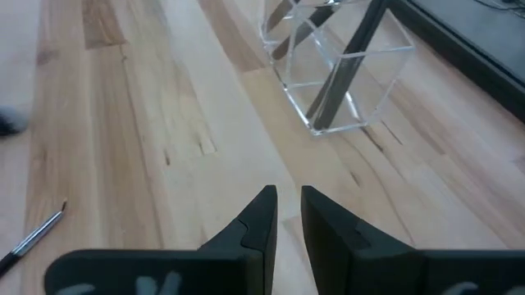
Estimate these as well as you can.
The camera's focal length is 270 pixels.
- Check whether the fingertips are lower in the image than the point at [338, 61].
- Yes.
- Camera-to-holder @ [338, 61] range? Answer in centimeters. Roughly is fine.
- In camera coordinates, the holder @ [338, 61] has a depth of 19 centimeters.
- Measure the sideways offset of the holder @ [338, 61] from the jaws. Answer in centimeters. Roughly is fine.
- Lining my fingers up with the holder @ [338, 61] takes a sideways move of 4 centimeters to the right.
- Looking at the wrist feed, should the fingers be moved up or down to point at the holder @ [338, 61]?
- In my own camera frame, to point at the holder @ [338, 61] I have to go up.
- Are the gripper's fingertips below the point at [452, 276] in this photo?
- No.
